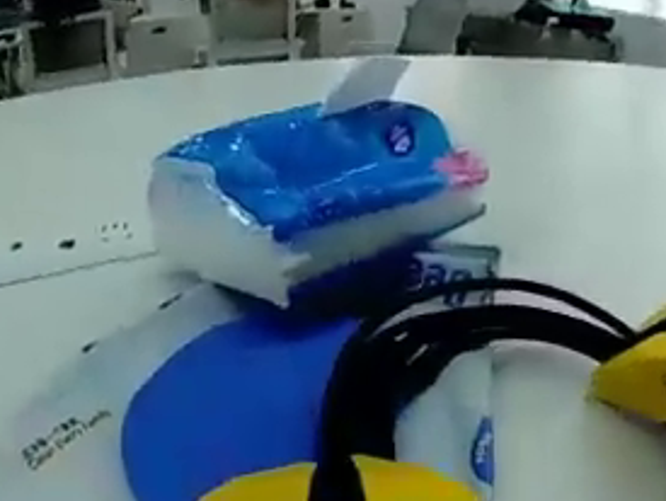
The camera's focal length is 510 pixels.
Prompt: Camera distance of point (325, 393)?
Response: 0.5 feet.

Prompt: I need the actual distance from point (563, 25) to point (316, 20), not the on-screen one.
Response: 5.2 feet.

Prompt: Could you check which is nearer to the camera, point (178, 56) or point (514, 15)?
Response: Point (514, 15).

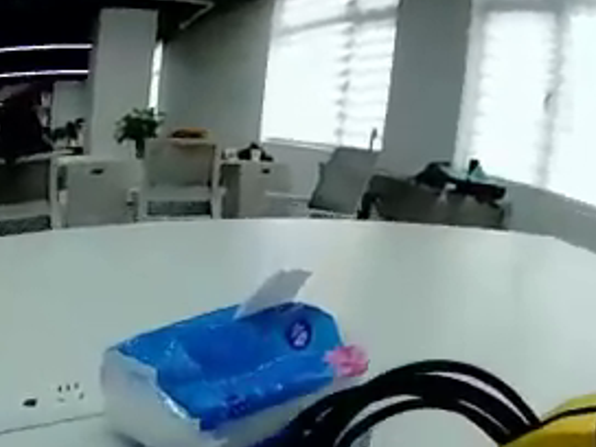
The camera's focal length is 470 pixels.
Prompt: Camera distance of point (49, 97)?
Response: 17.6 feet.

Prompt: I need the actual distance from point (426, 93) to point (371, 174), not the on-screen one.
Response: 2.7 feet.

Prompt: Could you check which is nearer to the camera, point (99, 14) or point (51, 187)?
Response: Point (51, 187).

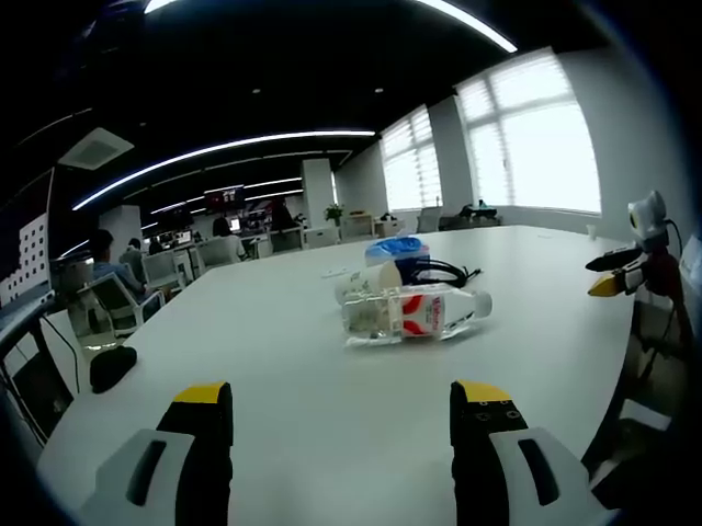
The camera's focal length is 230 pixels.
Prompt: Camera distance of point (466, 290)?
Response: 1.3 feet.

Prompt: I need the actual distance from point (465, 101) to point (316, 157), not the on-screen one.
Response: 14.6 feet.

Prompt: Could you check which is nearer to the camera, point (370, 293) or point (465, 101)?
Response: Point (370, 293).

